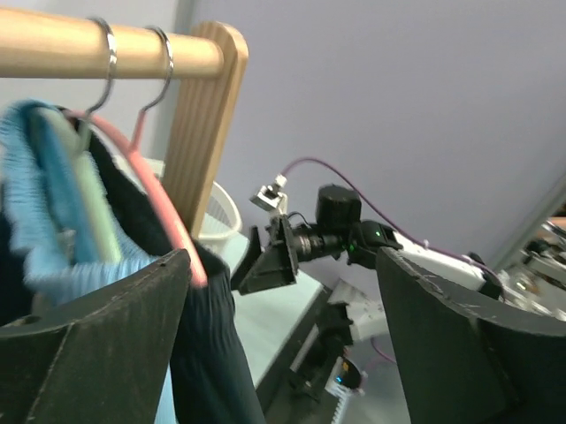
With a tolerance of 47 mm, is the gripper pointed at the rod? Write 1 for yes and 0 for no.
0
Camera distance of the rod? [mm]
140
